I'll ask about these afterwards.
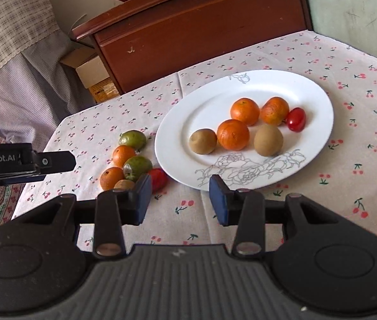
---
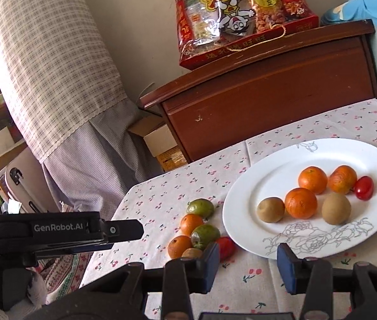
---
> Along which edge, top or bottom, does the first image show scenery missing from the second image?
bottom
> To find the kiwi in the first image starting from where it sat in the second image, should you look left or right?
left
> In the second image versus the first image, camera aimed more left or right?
left
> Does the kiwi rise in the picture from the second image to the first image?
yes
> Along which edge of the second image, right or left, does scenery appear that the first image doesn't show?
left
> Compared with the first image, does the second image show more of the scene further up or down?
up
